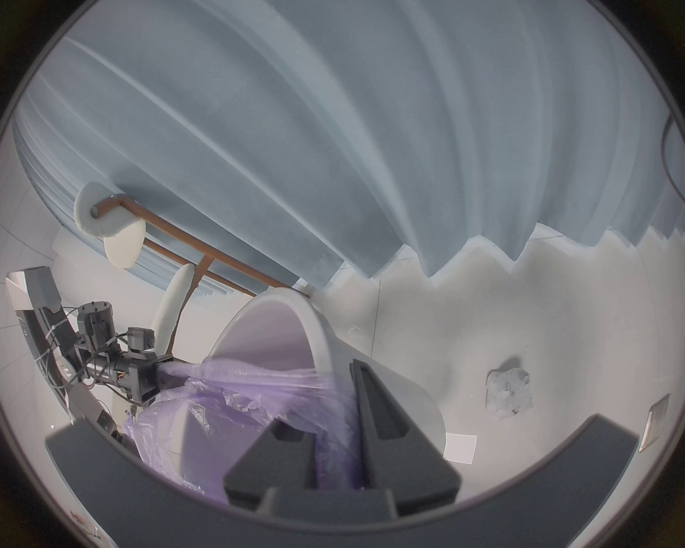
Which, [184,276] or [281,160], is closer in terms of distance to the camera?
[281,160]

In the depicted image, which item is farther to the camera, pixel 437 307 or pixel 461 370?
pixel 437 307

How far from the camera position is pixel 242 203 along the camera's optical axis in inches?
15.04

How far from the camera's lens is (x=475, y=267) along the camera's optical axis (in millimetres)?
398

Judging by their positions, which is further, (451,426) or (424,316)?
(424,316)

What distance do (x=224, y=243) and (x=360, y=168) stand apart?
1.550 ft

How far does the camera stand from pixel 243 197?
1.233ft

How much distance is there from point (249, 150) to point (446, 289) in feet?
1.645

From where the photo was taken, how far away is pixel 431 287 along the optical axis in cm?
45.1

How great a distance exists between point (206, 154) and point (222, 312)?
1092mm

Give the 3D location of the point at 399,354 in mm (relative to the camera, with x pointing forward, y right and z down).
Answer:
(423, 142, 195)

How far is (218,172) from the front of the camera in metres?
0.320

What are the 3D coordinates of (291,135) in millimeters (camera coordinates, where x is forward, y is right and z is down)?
(247, -81, -224)

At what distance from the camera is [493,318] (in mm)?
326

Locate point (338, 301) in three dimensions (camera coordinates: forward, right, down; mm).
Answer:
(625, -10, 89)

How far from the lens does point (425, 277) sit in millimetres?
475

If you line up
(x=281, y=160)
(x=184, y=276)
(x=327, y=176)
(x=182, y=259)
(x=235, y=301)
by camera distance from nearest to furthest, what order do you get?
1. (x=281, y=160)
2. (x=327, y=176)
3. (x=184, y=276)
4. (x=182, y=259)
5. (x=235, y=301)

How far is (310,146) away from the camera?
10.67 inches

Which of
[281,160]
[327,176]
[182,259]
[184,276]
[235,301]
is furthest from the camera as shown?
[235,301]

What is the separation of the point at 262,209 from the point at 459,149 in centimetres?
42.8

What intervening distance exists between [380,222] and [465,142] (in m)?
0.249

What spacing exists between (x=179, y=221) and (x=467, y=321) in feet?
2.652

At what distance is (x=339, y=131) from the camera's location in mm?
269
